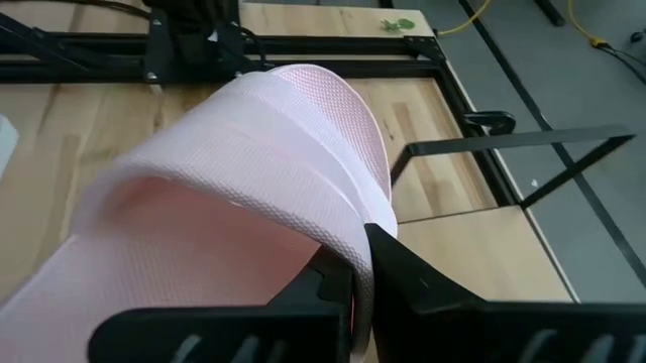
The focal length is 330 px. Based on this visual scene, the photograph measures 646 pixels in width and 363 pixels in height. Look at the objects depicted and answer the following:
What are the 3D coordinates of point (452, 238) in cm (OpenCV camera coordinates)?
(12.4, 5.8, 33.2)

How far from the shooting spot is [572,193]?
1.65 metres

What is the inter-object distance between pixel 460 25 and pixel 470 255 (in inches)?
92.58

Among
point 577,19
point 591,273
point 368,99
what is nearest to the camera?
point 368,99

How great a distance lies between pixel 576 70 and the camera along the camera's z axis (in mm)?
2180

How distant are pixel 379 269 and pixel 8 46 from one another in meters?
0.55

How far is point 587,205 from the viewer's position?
1.63m

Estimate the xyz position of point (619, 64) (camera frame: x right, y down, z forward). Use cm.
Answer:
(204.8, -83.7, 230.3)

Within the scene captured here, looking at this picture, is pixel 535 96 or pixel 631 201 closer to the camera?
pixel 631 201

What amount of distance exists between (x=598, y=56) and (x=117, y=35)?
2.96 metres

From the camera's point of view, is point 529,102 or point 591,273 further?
point 529,102

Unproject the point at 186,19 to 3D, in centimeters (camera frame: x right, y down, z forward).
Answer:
(-16.7, -18.8, 37.6)

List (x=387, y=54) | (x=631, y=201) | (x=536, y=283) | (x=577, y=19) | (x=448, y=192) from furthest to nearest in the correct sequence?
(x=577, y=19) → (x=631, y=201) → (x=387, y=54) → (x=448, y=192) → (x=536, y=283)

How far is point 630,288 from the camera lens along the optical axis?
4.679 feet

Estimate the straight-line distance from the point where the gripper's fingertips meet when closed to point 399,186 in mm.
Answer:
313

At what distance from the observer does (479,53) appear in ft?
6.88

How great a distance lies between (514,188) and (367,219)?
379mm

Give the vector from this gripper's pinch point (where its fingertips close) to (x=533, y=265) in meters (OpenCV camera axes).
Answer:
(0.197, 0.067, 0.223)

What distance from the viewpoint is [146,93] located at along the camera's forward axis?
0.42 meters

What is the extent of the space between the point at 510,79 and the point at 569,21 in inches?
41.92

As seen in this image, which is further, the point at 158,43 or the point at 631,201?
the point at 631,201

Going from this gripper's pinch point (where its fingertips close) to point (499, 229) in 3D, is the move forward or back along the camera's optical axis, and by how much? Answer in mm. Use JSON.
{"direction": "forward", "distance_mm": 237}

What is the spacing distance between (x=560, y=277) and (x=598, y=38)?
297.3cm

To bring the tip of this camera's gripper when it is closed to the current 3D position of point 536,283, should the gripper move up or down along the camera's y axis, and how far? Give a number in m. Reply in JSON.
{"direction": "down", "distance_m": 0.083}

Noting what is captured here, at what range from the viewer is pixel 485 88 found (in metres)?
1.93

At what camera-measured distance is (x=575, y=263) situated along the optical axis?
144.0 centimetres

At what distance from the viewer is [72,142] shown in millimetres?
368
